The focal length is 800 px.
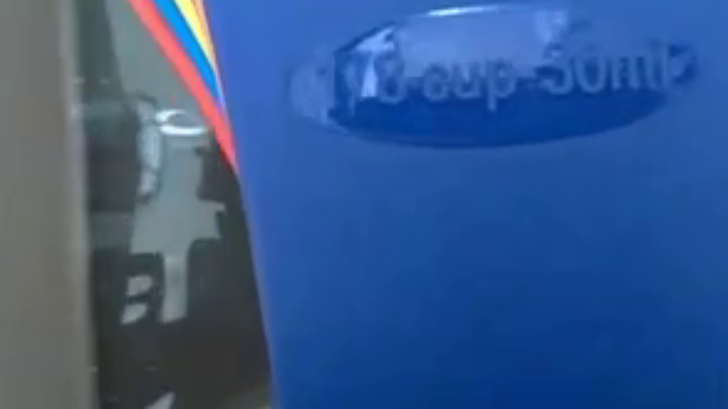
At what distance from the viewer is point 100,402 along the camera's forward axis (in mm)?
144

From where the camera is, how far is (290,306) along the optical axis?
0.202 ft

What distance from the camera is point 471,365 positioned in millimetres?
61

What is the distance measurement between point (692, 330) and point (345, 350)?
27 mm

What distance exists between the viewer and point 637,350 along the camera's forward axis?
60mm

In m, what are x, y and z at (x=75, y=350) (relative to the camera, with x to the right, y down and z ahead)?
(-0.051, 0.026, 0.143)

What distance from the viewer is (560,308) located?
60 millimetres

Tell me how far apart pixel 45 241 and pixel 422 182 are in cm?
10.3

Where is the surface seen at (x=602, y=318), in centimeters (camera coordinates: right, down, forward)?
(1.8, 0.9, 6.0)

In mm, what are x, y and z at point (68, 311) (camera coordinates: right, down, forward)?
(-52, 19, 143)

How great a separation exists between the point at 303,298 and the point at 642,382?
0.088 feet

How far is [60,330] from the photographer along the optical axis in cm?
14.3

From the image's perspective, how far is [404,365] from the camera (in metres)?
0.06

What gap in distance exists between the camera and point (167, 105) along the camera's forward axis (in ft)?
0.47

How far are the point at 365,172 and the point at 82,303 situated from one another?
9.9 cm

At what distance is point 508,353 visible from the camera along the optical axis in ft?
0.20
